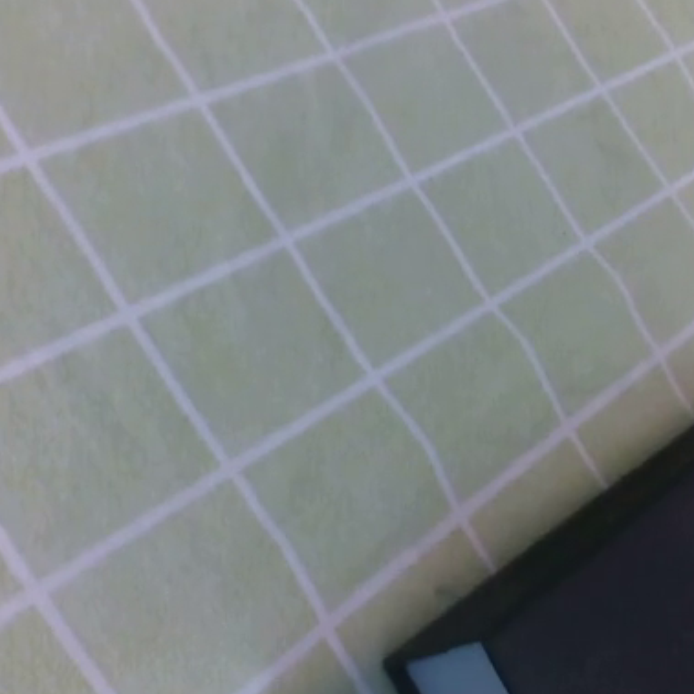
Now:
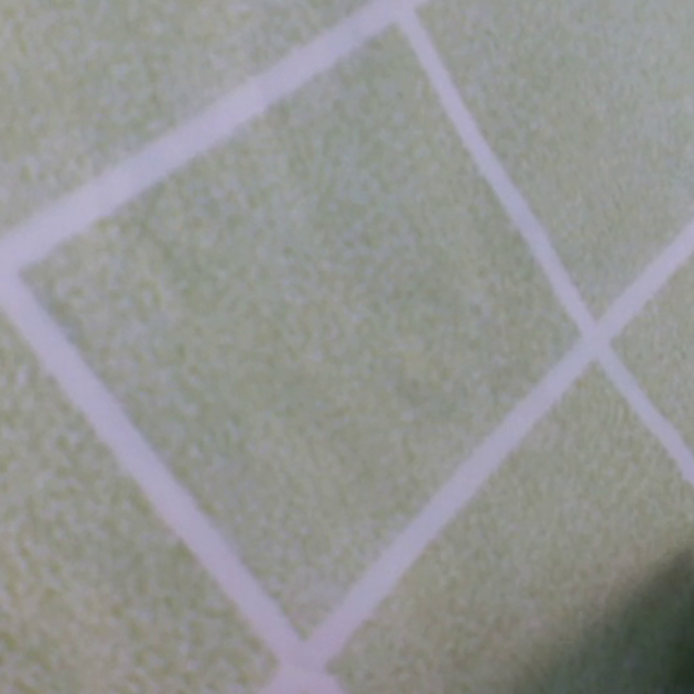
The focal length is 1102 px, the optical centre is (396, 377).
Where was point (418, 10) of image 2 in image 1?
[296, 244]
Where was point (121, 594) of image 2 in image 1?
[163, 427]
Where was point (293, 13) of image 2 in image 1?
[243, 242]
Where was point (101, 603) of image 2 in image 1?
[156, 428]
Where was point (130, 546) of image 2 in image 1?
[167, 412]
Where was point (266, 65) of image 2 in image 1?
[230, 259]
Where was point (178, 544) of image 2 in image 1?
[185, 416]
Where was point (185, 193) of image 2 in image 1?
[196, 299]
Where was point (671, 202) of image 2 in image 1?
[417, 327]
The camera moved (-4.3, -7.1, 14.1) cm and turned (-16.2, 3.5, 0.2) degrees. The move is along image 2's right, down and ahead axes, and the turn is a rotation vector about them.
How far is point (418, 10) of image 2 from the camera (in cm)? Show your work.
In image 1: (296, 244)
Lens distortion: small
Corrected for the turn = (296, 244) rotated by (16.2, -3.5, -0.2) degrees = (215, -95)
Parallax in x = 215 - 418 = -203 px
Pixels from centre = 215 - 396 = -181 px
Depth = (focal length × move right - pixels from centre × move ahead) / parallax = (1102 × (-4.3) - (-181) × 14.1) / (-203) = (-4738.6 - (-2552.1)) / (-203) = -2186.5 / (-203) = 10.8 cm
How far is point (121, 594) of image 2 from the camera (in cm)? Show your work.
In image 1: (163, 427)
Lens distortion: small
Corrected for the turn = (163, 427) rotated by (16.2, -3.5, -0.2) degrees = (83, 110)
Parallax in y = 110 - 594 = -484 px
Pixels from centre = 110 - 377 = -267 px
Depth = (focal length × move down - pixels from centre × move ahead) / parallax = (1102 × (-7.1) - (-267) × 14.1) / (-484) = (-7824.2 - (-3764.7)) / (-484) = -4059.5 / (-484) = 8.4 cm
